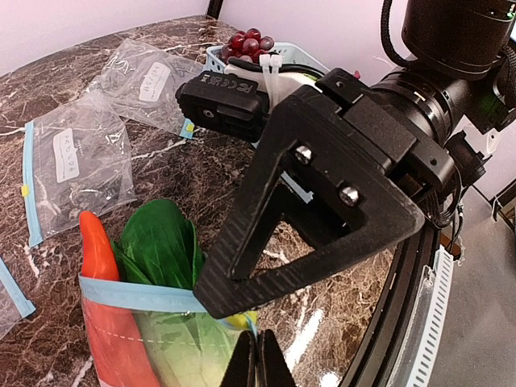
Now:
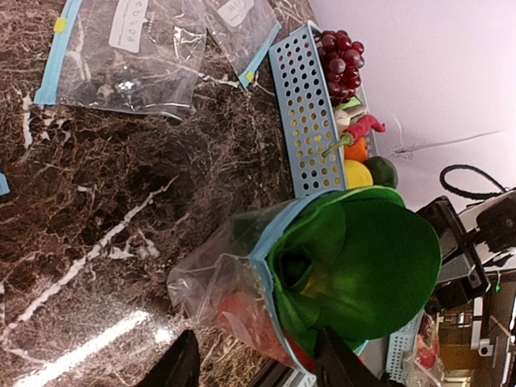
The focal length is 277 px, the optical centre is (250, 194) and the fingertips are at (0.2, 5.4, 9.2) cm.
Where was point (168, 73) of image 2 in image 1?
[117, 172]
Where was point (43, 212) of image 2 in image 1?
[62, 313]
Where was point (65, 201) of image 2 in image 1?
[75, 300]
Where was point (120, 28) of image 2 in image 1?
[62, 166]
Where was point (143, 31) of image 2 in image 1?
[80, 157]
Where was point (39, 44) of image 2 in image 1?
[19, 210]
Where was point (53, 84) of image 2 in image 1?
[36, 229]
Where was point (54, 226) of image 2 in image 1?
[73, 320]
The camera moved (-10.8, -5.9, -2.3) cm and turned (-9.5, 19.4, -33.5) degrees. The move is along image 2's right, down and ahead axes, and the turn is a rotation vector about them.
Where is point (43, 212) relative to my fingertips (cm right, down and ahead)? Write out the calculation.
Match in image 1: (62, 313)
Lens distortion: too large to triangulate
Depth by eye ~ 15.0 cm
Right of the camera ~ -13.9 cm
Down from the camera ~ 1.2 cm
Offset = (right, down, depth) - fingertips = (-13.9, 1.2, 15.0) - (0.2, 5.4, 9.2) = (-14.1, -4.2, 5.8) cm
Between the fingers? no
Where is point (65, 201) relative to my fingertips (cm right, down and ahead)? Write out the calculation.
Match in image 1: (75, 300)
Lens distortion: too large to triangulate
Depth by eye ~ 16.3 cm
Right of the camera ~ -12.9 cm
Down from the camera ~ 0.5 cm
Offset = (right, down, depth) - fingertips = (-12.9, 0.5, 16.3) - (0.2, 5.4, 9.2) = (-13.1, -4.9, 7.1) cm
Between the fingers? no
